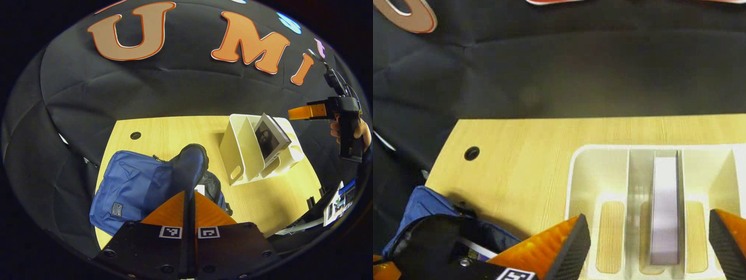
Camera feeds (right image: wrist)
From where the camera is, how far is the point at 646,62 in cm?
40.3

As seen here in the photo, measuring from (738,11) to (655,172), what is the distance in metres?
0.311

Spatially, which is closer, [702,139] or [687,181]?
[687,181]

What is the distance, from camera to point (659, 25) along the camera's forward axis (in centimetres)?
31.5

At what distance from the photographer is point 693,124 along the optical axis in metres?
0.529

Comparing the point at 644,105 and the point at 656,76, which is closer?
the point at 656,76

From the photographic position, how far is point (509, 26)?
37.6cm

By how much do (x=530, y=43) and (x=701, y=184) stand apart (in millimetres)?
434

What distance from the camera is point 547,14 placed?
34.1 centimetres

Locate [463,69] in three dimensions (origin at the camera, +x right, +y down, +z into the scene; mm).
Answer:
(-241, -175, 520)

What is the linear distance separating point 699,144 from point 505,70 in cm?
48.3

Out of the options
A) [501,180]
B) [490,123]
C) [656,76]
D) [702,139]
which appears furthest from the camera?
[490,123]

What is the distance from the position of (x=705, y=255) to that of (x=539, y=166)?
16.54 inches

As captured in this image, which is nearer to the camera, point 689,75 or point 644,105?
point 689,75

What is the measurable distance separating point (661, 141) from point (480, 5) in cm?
50.6

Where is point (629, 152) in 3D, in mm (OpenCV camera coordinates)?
(103, 22, 343)

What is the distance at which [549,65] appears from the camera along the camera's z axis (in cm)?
45.7

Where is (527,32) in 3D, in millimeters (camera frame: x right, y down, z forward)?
(-69, -208, 384)

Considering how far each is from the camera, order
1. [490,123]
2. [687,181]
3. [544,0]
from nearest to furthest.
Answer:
[544,0] < [687,181] < [490,123]

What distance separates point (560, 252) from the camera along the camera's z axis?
4.34 inches

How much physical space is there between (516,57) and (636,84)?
25.8 cm

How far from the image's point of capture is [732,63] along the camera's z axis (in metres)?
0.347

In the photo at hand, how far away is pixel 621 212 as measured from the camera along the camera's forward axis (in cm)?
44.1
